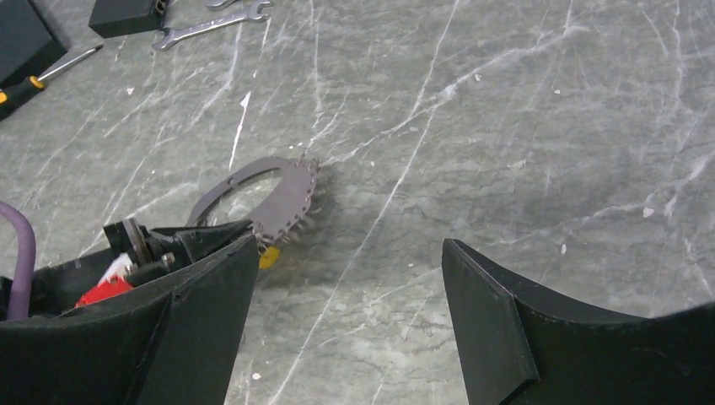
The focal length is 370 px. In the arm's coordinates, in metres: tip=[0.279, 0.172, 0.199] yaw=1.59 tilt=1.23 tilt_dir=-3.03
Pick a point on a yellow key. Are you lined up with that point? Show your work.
Yellow key: at (269, 259)
Going straight down, the gripper lands at: (410, 293)
Gap right in the picture ≈ -0.134 m
Gap up in the picture ≈ 0.034 m
Picture right, in the arm's axes = (cos(yaw), sin(yaw)) = (cos(1.59), sin(1.59)) = (-0.019, 1.000)
Picture up, in the arm's axes = (-sin(yaw), cos(yaw)) = (-1.000, -0.019)
Move = gap right × picture right + gap up × picture up = -0.134 × (-0.019, 1.000) + 0.034 × (-1.000, -0.019) = (-0.031, -0.135) m
Goal = tip + move = (0.279, 0.172) + (-0.031, -0.135) = (0.248, 0.037) m
Distance to move = √((-0.031)² + (-0.135)²) = 0.139 m
Lined up (within 0.02 m)? 0.139 ≥ 0.02, so no
